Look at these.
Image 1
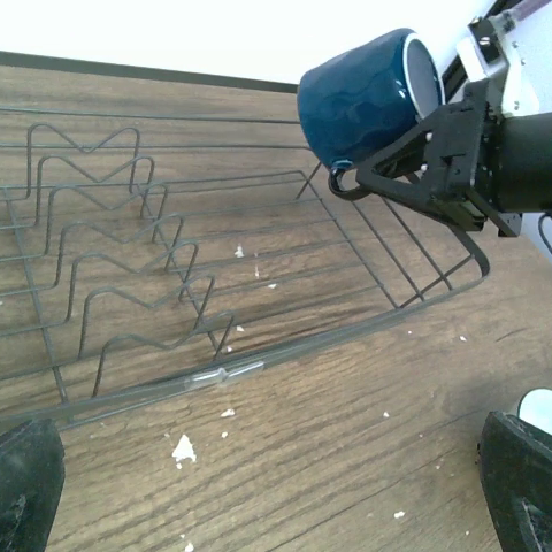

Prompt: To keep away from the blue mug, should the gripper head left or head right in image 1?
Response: left

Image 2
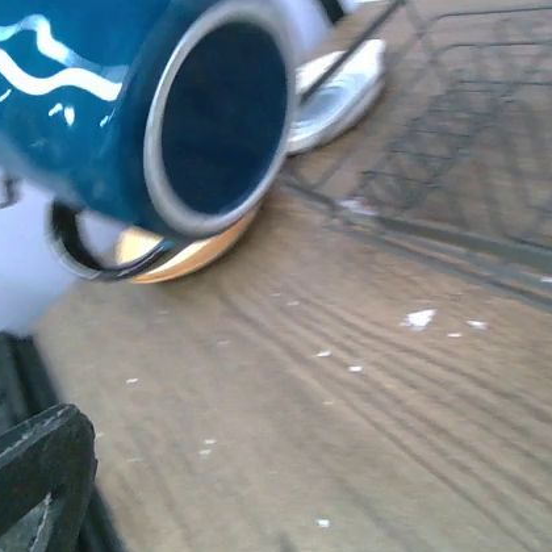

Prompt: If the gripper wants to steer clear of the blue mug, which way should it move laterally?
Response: right

